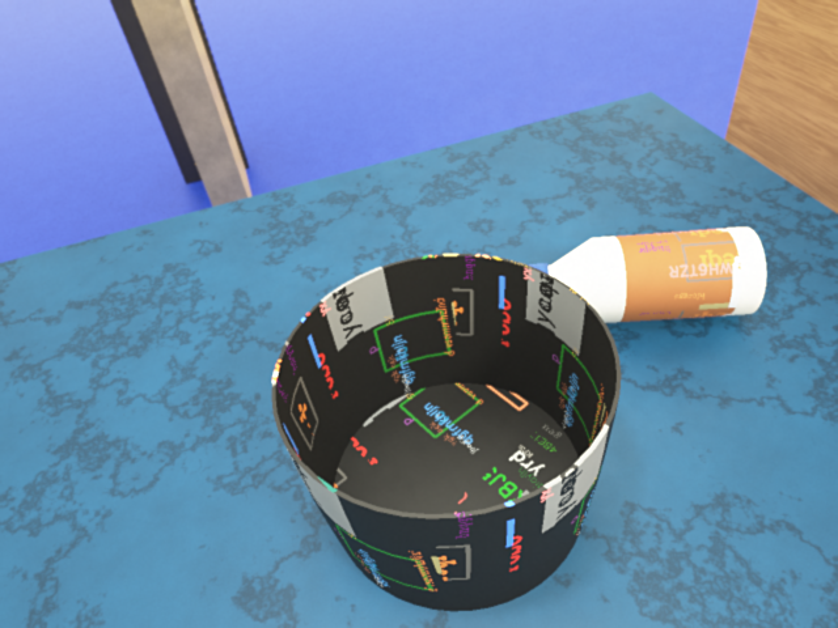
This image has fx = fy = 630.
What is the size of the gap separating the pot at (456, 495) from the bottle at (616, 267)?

Approx. 58 mm.

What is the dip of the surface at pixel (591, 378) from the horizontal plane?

Approx. 86 degrees.

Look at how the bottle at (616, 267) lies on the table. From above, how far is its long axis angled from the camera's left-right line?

Approx. 1 degree.

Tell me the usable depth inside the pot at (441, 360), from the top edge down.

Approx. 104 mm.

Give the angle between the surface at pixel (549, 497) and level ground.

Approx. 89 degrees.

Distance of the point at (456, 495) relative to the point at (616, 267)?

Approx. 182 mm.

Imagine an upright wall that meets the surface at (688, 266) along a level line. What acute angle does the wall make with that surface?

Approx. 52 degrees.

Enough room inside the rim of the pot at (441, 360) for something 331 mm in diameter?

Nope.

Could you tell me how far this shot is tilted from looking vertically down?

Approx. 47 degrees.

